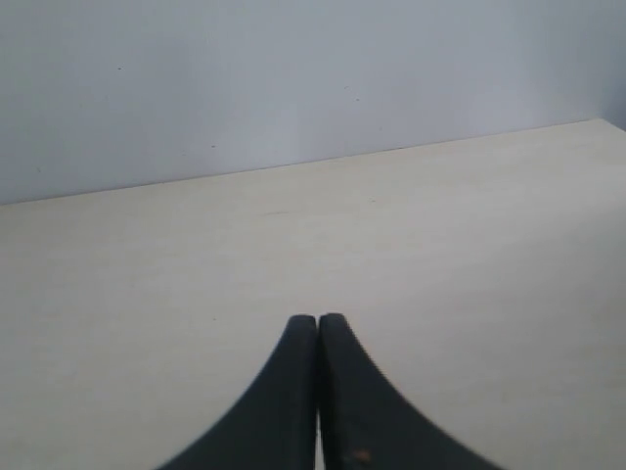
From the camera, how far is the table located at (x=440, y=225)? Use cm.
51.1
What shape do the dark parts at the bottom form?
A pointed triangle
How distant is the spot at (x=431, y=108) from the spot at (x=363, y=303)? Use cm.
34.9
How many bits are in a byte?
Eight bits
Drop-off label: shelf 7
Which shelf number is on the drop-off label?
Shelf 7
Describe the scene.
A bare, pale flat surface fills most of the view, with a plain bluish-grey backdrop behind it. The dark tips of a gripper point in from the bottom edge, and nothing is resting on the surface.
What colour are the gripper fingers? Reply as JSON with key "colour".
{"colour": "black"}
